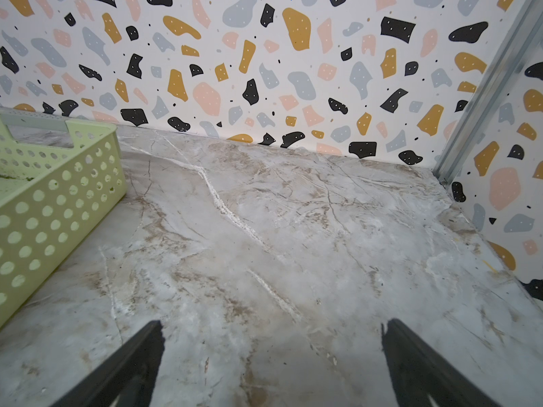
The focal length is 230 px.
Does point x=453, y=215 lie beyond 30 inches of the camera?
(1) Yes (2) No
(2) No
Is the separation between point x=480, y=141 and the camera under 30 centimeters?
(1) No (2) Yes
(1) No
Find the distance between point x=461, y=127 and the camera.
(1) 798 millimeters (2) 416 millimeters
(2) 416 millimeters
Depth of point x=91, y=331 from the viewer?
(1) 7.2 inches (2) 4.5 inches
(1) 7.2 inches
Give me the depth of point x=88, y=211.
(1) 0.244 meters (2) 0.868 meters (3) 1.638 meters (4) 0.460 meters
(1) 0.244 meters
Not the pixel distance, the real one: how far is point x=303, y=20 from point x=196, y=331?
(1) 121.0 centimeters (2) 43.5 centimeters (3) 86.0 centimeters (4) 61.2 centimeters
(2) 43.5 centimeters
